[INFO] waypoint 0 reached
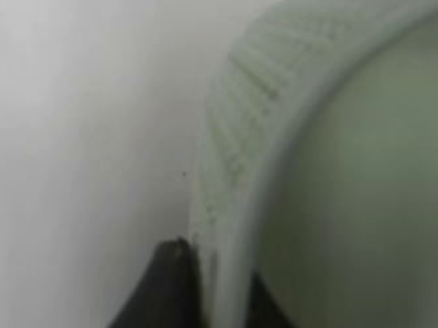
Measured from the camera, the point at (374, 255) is 17 cm away.
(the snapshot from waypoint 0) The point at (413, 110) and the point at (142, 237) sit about 11 cm from each other.
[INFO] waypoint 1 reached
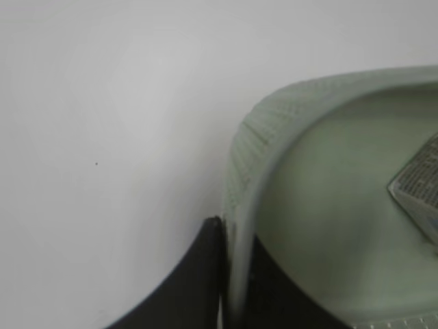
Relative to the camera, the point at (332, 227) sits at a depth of 17 cm.
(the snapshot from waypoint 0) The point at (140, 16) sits 21 cm from the camera.
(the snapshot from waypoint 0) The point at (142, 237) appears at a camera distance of 23 cm.
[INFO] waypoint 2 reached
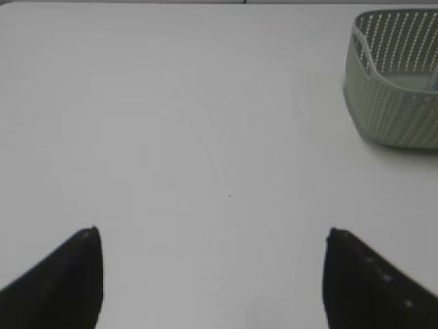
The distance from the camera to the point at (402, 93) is 41 cm.
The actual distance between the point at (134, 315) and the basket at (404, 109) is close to 31 cm.
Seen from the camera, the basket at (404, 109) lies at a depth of 42 cm.
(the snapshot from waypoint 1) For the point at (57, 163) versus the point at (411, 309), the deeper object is the point at (57, 163).
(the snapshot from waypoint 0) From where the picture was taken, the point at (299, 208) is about 16 cm away.
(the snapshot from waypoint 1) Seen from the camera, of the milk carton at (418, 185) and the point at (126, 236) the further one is the point at (126, 236).
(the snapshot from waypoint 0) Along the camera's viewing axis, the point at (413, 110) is 16 cm out.
